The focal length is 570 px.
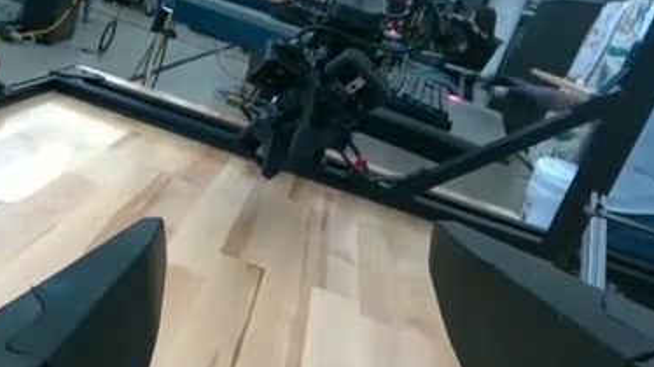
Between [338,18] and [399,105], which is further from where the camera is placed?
[399,105]

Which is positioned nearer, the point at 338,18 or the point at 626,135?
the point at 338,18

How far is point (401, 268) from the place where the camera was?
0.605m

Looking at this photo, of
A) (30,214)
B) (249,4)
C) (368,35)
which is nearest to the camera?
(30,214)

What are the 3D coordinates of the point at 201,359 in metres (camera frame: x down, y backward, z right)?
(0.113, -0.363, -0.081)

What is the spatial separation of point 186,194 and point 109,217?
0.363 ft

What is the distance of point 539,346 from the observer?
0.264ft

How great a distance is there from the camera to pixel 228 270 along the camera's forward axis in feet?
1.557

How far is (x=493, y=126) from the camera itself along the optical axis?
131.5cm

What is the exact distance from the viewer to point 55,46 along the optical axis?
3924 mm

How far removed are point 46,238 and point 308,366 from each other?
22.3 centimetres

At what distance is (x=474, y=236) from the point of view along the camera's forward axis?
0.102m

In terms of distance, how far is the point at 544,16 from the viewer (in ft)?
13.999

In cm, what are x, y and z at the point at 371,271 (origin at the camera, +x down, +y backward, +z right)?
(8.5, -57.0, 4.0)

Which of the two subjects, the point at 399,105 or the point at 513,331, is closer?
the point at 513,331

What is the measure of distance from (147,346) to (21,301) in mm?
28

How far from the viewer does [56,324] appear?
0.062 metres

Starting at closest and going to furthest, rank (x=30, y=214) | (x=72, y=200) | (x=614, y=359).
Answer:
(x=614, y=359), (x=30, y=214), (x=72, y=200)

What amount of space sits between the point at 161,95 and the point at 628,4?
13.509ft

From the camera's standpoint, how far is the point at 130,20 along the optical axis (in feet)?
15.943

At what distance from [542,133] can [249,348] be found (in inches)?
20.17

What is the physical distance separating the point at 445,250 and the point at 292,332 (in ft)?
1.116

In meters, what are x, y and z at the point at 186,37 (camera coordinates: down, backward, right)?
(-0.366, -1.368, -0.355)
